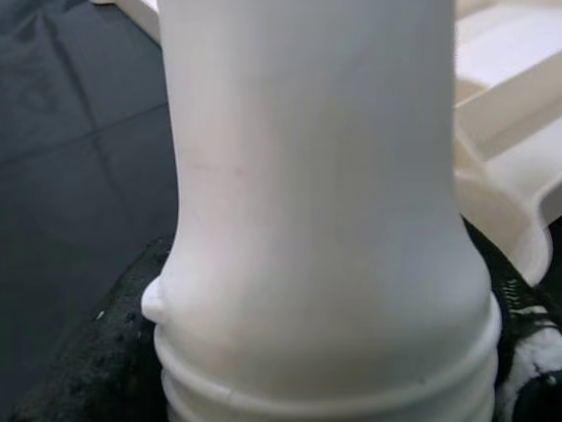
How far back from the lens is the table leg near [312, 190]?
2.2 inches
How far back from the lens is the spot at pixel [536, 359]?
2.3 inches
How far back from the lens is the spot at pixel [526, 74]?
8.3 inches
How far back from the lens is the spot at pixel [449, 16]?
2.4 inches
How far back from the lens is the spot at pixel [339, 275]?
2.1 inches
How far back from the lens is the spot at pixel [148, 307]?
2.4 inches
